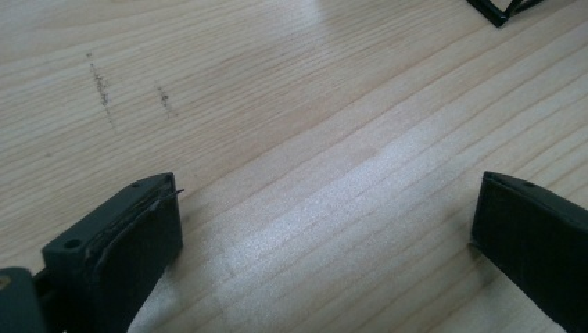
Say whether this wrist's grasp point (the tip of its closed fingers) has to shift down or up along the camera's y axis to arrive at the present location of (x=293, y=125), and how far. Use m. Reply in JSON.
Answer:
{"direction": "up", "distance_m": 0.023}

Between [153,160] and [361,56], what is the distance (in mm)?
91

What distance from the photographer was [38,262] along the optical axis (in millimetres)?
95

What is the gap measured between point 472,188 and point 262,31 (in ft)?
0.34

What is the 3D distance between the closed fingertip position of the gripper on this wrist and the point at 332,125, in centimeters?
2.3

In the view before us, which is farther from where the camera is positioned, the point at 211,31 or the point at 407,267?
the point at 211,31

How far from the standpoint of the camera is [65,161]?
4.26 inches

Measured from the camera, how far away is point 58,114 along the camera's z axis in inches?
4.56

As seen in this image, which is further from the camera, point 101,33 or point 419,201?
point 101,33

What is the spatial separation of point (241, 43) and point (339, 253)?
0.09 m

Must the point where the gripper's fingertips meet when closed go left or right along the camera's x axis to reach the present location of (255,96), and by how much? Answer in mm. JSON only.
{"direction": "left", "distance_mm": 25}

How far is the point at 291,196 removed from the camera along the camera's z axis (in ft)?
0.34

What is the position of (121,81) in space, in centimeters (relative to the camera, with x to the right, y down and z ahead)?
(-7.0, -3.5, 12.1)

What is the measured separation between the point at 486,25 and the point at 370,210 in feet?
0.33

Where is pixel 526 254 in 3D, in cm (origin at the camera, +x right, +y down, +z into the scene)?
(5.3, 2.0, 6.8)

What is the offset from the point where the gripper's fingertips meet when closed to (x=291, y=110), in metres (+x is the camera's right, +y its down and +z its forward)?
(-0.011, -0.029, 0.002)

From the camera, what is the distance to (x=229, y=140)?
4.36 inches

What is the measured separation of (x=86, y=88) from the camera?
12.0 cm

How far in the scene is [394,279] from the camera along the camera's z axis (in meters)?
0.09

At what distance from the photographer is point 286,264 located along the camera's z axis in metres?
0.09

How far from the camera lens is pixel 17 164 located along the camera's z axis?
10.8 centimetres

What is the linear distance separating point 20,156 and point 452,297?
0.510 feet

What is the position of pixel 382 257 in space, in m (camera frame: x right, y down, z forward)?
(0.027, 0.028, 0.094)

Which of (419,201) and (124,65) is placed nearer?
(419,201)

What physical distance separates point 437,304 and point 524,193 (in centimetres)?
4.2
